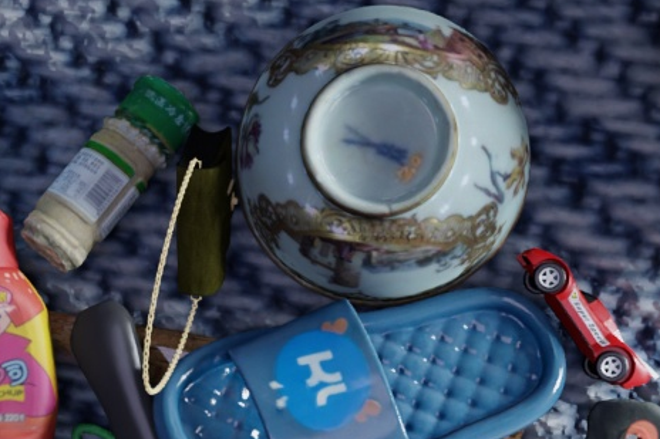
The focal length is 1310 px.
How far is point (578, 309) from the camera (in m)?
0.660
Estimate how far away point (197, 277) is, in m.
0.610
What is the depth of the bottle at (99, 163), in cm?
68.5
